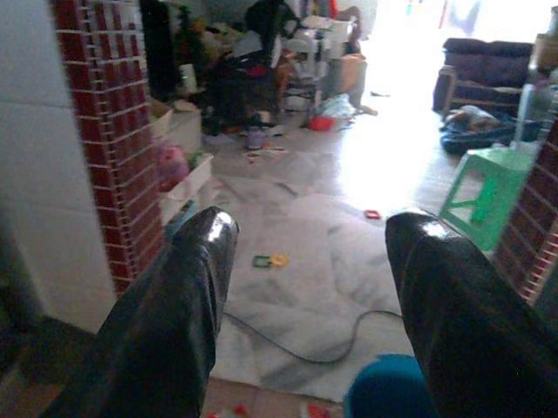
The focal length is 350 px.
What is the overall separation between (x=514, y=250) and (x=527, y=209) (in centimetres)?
9.5

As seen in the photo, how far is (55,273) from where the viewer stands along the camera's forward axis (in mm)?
882

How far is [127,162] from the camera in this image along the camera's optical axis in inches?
28.85

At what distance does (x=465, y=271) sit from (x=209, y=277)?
4.8cm

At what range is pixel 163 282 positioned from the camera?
6.2 centimetres

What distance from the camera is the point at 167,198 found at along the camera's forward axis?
3.288ft

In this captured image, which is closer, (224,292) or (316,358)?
(224,292)

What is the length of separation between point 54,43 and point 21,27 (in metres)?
0.061

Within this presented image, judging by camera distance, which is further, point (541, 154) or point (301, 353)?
point (301, 353)

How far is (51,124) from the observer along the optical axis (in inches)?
26.94

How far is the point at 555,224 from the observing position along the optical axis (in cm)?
65.7

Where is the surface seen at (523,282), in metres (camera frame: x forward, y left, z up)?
(0.729, -0.509, -0.164)

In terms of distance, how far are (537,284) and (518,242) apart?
0.097m

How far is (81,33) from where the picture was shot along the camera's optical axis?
0.585 meters

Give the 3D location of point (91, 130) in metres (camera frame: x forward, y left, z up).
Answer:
(0.666, 0.354, 0.139)

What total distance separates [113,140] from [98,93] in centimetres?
9.0

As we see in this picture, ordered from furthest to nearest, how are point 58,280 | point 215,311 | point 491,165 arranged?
point 491,165
point 58,280
point 215,311

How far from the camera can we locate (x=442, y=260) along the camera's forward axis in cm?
6.8

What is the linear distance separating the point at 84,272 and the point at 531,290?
996 mm

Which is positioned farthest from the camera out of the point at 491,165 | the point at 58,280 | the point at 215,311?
the point at 491,165

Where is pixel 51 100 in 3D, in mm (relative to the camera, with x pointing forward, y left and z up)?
(661, 427, 194)

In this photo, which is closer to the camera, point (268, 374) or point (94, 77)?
point (94, 77)

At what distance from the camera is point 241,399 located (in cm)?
89.3
